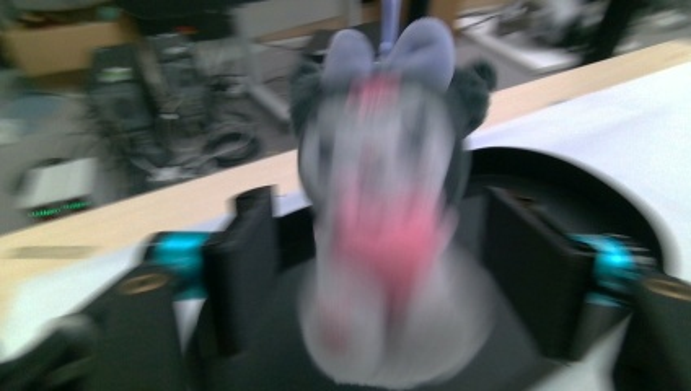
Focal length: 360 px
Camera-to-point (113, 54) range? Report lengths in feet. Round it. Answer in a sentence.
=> The scene depth at point (113, 54) is 4 feet.
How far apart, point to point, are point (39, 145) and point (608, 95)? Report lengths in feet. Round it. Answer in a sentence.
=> A straight line from point (39, 145) to point (608, 95) would be 7 feet long.
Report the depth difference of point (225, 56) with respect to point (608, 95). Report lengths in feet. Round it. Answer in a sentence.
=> Depth-wise, point (225, 56) exceeds point (608, 95) by 6 feet.
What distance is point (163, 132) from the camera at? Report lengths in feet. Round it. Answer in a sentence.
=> From the lens, point (163, 132) is about 4 feet away.
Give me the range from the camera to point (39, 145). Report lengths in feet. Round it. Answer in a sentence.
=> Point (39, 145) sits 5 feet from the camera.
